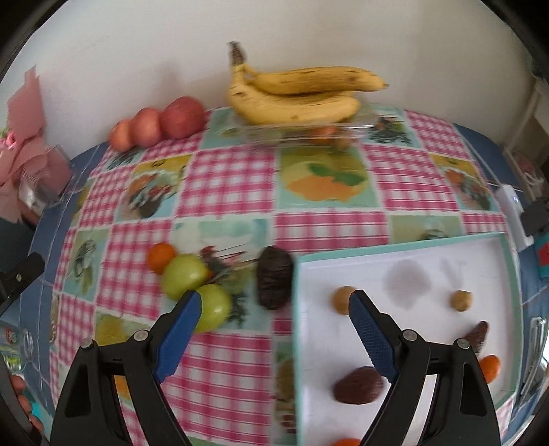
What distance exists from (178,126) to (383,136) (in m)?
0.328

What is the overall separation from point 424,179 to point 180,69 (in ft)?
1.446

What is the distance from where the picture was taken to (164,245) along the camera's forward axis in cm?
20.0

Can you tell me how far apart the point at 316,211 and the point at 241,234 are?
83 mm

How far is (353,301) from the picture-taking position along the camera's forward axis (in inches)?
4.02

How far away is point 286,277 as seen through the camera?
0.576 ft

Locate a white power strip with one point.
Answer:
(513, 213)

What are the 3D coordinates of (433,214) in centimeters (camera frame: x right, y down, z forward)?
(19.2, -2.6, 19.8)

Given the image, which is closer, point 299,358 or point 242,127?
point 299,358

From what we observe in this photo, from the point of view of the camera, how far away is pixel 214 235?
0.223m

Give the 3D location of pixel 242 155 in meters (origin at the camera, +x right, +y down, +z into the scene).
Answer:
(-0.042, -0.110, 0.273)

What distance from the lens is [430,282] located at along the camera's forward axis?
17.1cm

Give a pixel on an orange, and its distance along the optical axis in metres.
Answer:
(161, 257), 0.192 metres

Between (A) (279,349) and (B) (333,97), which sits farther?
(B) (333,97)

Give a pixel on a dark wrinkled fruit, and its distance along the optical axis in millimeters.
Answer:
[275, 281], 174 millimeters

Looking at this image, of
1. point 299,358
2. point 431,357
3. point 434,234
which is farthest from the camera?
point 434,234

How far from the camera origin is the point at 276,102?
0.707 feet

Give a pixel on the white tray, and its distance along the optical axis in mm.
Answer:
(394, 249), 173 mm

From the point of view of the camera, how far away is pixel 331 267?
19.1 centimetres

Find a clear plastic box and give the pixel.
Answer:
(308, 131)

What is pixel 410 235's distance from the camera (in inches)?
7.64

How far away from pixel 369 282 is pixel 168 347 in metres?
0.176
